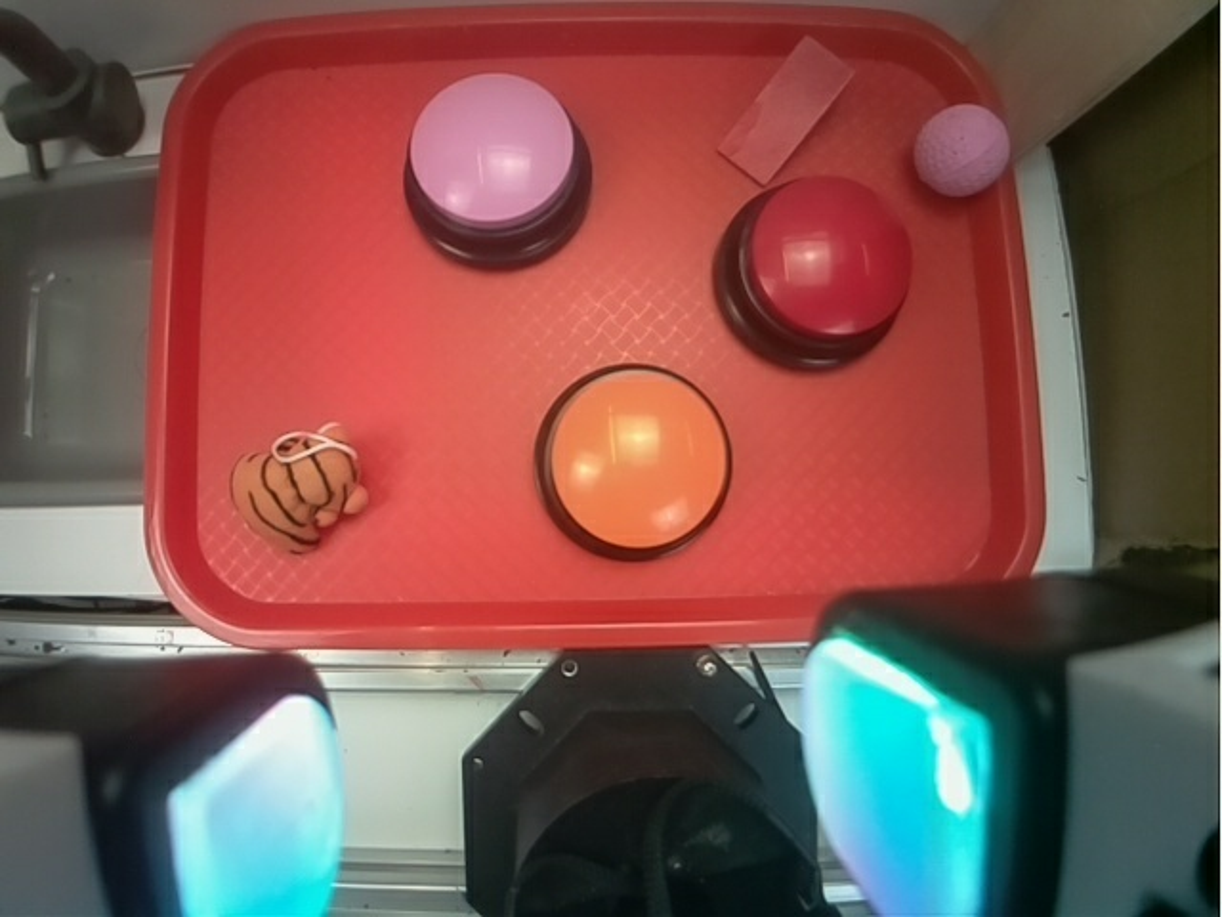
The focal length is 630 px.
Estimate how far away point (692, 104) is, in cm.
30.8
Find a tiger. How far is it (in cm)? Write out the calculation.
Location: (300, 493)
Edge pixels: (249, 521), (354, 451)
Size in the image = √((354 − 249)² + (521 − 451)²) = 126 px
Actual size ≈ 5.4 cm
Distance from the camera = focal length × actual size / size in the image = 630 × 5.4 / 126 = 27.0 cm
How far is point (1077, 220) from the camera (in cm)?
30.8
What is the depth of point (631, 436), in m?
0.261
